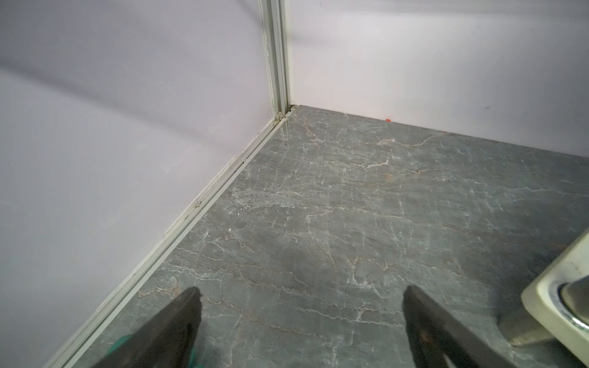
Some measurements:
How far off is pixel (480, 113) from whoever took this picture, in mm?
364 mm
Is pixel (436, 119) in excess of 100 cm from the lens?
Nope
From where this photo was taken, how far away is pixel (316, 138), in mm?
388 mm
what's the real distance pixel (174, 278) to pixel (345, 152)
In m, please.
0.293 m
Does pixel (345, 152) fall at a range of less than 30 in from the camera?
Yep
